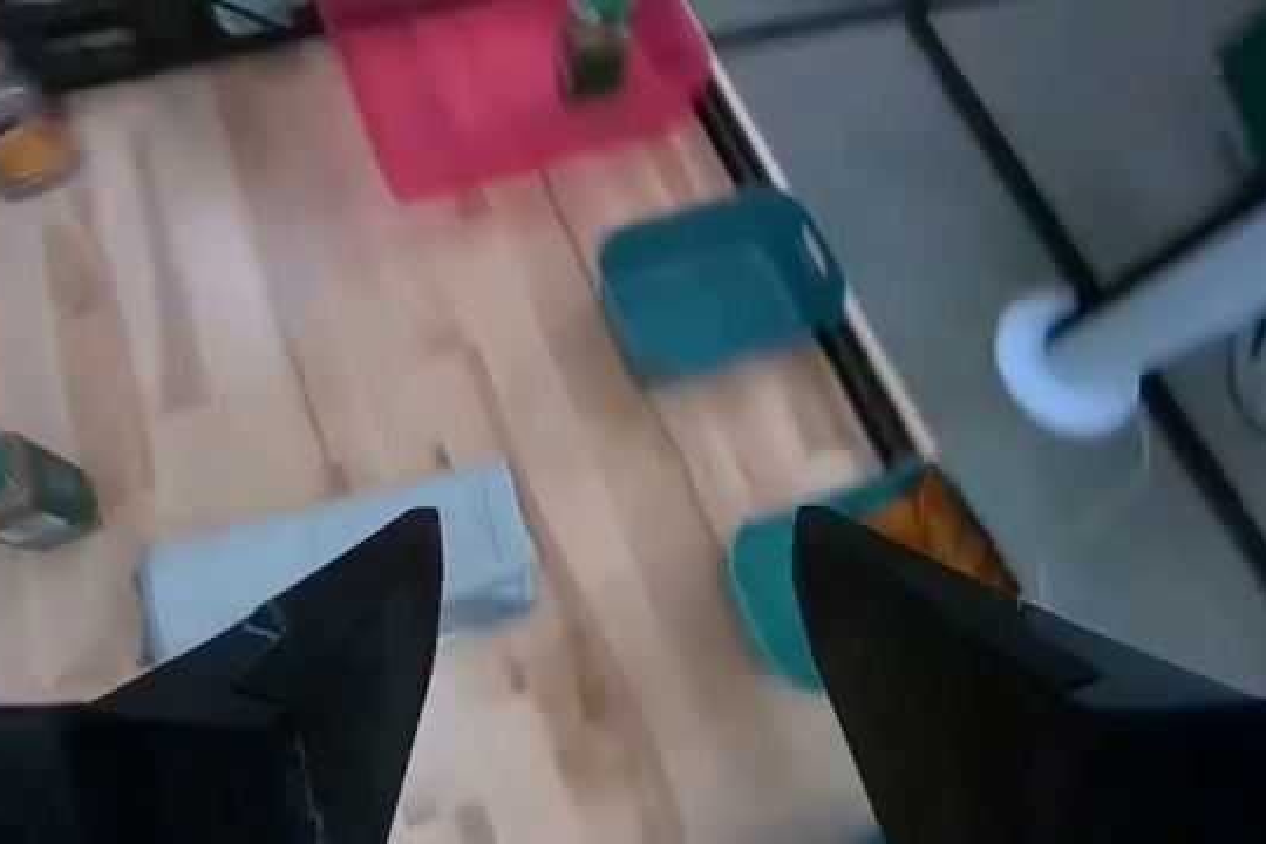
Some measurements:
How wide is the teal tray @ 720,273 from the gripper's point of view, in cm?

10.7 centimetres.

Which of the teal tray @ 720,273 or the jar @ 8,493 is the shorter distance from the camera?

The jar.

